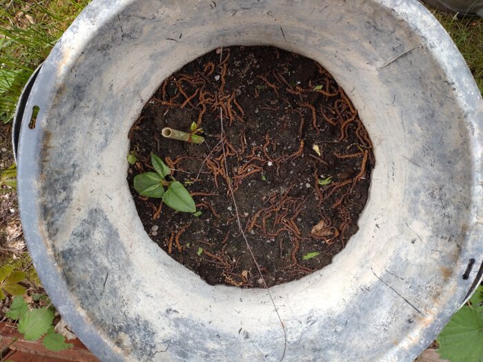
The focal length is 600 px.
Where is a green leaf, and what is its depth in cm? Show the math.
Pixel: (36, 323)
Opposite edges: (23, 334), (52, 309)
Size in pixels = √((52 - 23)² + (334 - 309)²) = 38 px
Real size ≈ 4.7 cm
Distance from the camera = focal length × real size / size in pixels = 600 × 4.7 / 38 = 74.2 cm
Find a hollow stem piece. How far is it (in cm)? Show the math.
Pixel: (181, 136)
Opposite edges: (161, 131), (203, 140)
Size in pixels = √((203 - 161)² + (140 - 131)²) = 43 px
Real size ≈ 5.1 cm
Distance from the camera = focal length × real size / size in pixels = 600 × 5.1 / 43 = 71.2 cm
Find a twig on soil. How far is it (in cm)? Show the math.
Pixel: (246, 241)
Opposite edges: (219, 109), (281, 359)
Size in pixels = √((281 - 219)² + (359 - 109)²) = 258 px
Real size ≈ 31.9 cm
Distance from the camera = focal length × real size / size in pixels = 600 × 31.9 / 258 = 74.2 cm
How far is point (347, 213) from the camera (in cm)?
73.8
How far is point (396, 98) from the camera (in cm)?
65.5
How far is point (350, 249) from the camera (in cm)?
73.0
